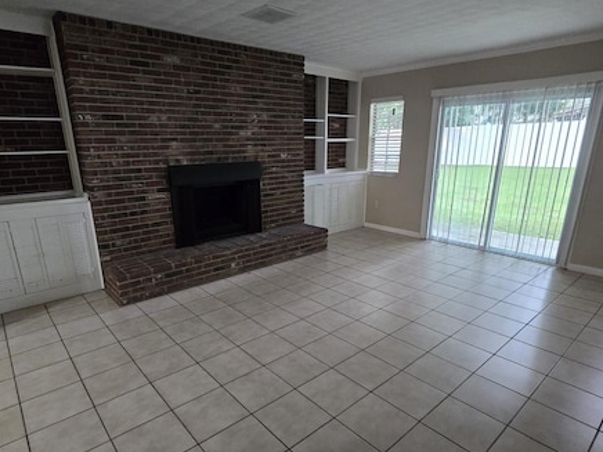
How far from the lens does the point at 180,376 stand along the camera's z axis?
7.51 ft

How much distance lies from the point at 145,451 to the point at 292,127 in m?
4.13

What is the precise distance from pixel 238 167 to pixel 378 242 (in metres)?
2.39

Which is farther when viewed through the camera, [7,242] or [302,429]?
[7,242]

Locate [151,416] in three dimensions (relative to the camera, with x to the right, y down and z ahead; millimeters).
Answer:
(-845, 1078, 1945)

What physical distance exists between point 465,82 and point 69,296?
5224 mm

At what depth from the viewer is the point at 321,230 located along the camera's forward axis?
4.97 m

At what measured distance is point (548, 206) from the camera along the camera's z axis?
14.3 ft

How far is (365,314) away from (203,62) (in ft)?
10.1

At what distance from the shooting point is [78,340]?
271cm

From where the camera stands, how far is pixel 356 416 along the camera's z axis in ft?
6.43

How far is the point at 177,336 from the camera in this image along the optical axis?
278cm

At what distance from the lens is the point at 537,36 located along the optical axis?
394 centimetres

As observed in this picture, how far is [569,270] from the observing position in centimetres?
422

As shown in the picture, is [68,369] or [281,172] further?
[281,172]

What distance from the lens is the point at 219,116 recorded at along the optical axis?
424cm

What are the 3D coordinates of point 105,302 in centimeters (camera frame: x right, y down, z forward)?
(-186, 74, 338)

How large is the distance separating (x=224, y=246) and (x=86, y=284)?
144cm

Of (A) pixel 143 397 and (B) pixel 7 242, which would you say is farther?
(B) pixel 7 242

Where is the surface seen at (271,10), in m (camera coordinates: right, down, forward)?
(-0.25, -1.73, 3.11)

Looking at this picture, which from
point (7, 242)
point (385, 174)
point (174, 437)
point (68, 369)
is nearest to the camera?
point (174, 437)

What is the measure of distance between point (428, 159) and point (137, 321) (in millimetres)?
4363

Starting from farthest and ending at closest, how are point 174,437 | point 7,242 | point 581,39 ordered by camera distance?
point 581,39 > point 7,242 > point 174,437
